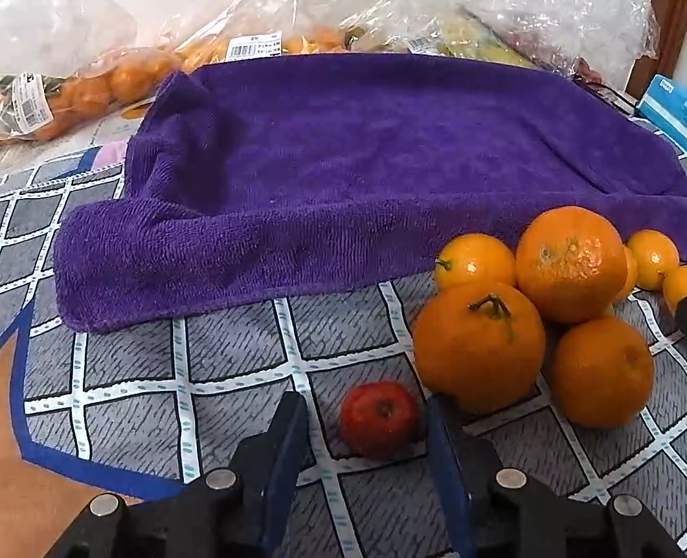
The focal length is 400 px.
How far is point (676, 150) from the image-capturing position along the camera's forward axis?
11.37 inches

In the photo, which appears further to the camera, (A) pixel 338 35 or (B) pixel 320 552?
(A) pixel 338 35

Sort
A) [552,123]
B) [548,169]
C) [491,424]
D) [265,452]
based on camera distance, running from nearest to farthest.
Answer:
[265,452], [491,424], [548,169], [552,123]

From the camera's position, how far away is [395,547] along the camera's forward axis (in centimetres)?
9.0

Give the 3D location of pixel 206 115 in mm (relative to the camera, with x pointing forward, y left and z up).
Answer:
(208, 80, 95)

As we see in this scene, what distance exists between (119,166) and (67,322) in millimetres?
141

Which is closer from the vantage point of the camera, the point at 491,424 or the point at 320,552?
the point at 320,552

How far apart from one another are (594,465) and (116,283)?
0.181m

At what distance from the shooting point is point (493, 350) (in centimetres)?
10.6

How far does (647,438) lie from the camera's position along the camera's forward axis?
112 millimetres

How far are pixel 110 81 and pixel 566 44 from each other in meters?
0.459

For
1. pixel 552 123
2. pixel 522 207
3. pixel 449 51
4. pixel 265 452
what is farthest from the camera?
pixel 449 51

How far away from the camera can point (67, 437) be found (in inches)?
4.16

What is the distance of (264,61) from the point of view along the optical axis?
0.875 ft

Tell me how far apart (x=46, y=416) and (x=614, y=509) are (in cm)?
17.2

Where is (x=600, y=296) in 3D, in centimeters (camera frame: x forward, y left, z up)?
(11.4, -8.7, -0.5)

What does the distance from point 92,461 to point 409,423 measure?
0.340ft

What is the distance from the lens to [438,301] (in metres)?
0.120

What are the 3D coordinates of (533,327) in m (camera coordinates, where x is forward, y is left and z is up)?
(0.111, -0.058, -0.014)

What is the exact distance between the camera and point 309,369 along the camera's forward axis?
0.435 feet

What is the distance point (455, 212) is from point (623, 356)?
8.1 centimetres

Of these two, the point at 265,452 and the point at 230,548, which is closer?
the point at 230,548

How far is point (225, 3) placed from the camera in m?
0.301
